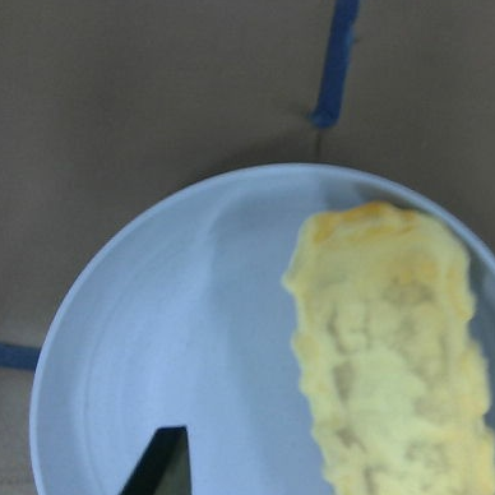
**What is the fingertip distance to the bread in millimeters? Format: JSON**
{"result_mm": 47}

